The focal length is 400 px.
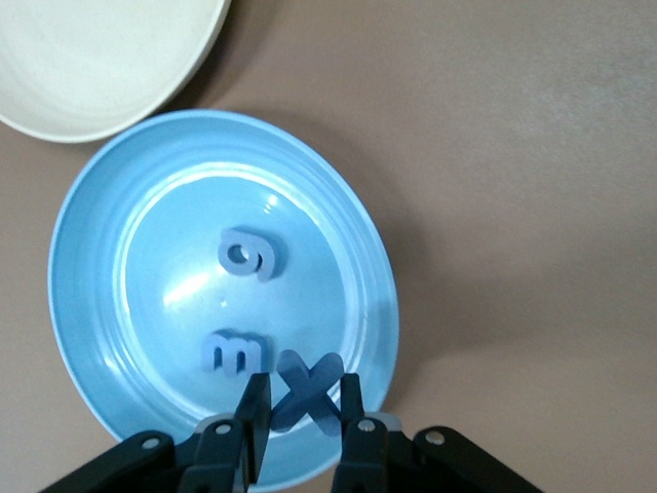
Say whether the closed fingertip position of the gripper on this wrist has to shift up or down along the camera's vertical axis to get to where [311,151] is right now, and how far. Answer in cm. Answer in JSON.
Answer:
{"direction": "up", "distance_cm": 10.3}

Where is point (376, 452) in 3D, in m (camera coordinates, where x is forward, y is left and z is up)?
(0.102, -0.012, -0.053)

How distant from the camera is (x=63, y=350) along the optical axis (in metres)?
0.227

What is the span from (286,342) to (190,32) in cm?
17.1

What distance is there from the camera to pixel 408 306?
0.662 ft

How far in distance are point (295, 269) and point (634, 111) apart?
0.551 ft

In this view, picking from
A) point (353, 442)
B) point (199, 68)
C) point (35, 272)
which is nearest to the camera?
point (353, 442)

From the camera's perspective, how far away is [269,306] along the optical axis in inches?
8.46

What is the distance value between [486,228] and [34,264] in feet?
0.922

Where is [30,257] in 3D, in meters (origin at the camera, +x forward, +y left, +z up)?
(0.261, 0.200, -0.006)

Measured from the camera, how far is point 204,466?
0.094 metres

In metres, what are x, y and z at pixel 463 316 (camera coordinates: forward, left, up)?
(0.195, -0.065, -0.034)

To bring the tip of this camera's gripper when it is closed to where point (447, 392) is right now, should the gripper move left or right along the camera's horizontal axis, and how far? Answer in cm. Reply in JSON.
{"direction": "right", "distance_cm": 7.0}

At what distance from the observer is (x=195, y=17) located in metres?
0.204

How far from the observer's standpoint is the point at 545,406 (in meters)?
0.191

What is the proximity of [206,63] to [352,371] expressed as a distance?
0.588 feet

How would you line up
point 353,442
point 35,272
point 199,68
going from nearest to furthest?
point 353,442
point 199,68
point 35,272

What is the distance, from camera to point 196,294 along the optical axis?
8.89 inches

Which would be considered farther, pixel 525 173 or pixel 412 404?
pixel 412 404

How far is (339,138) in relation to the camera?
19.9 cm

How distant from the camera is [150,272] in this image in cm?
23.2

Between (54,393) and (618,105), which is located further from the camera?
(54,393)

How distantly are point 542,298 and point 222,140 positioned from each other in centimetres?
17.2

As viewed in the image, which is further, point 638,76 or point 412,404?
point 412,404

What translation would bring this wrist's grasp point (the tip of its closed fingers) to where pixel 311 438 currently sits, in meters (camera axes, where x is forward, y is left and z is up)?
(0.044, -0.001, -0.040)

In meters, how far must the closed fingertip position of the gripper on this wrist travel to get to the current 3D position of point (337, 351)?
0.044

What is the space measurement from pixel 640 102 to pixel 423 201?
0.098 metres
